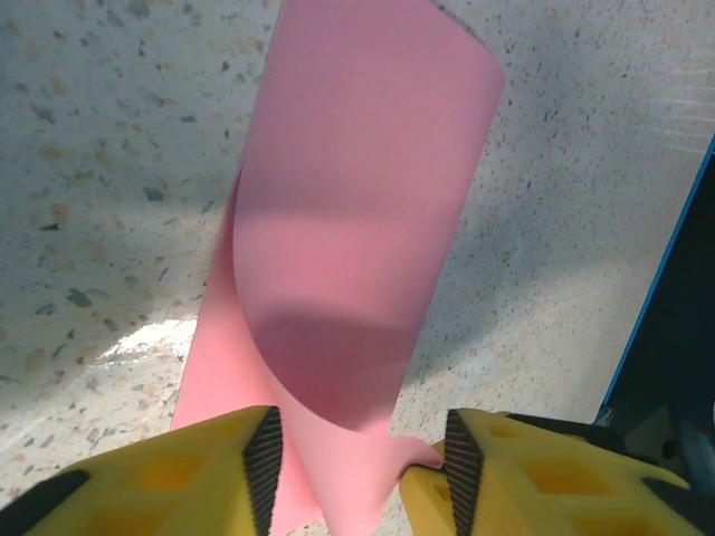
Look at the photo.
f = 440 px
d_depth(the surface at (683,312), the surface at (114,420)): 44.3cm.
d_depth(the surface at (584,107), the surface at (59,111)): 14.6cm.
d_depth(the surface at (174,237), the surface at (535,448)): 3.0cm.
